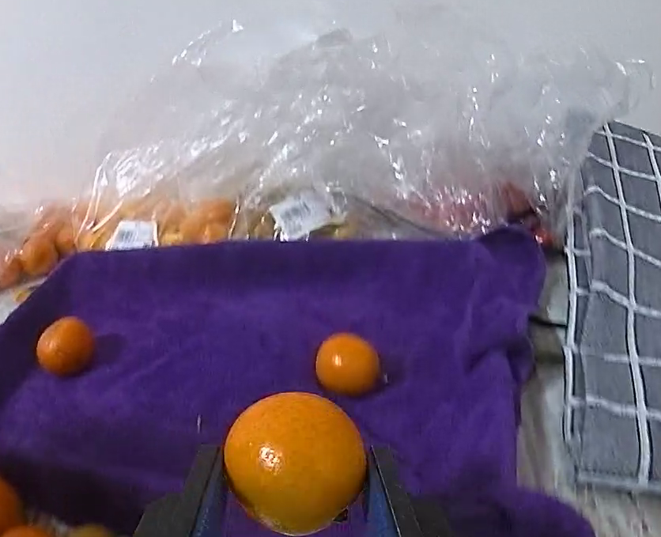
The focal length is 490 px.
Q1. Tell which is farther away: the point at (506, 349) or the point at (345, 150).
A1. the point at (345, 150)

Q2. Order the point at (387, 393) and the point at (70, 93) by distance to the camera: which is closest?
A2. the point at (387, 393)

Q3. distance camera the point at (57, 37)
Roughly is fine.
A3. 0.43 m

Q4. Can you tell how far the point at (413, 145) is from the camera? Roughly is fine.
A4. 0.38 m

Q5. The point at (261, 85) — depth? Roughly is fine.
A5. 0.43 m

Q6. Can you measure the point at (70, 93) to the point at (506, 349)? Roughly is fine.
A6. 0.51 m

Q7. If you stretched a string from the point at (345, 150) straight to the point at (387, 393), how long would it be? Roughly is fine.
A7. 0.22 m

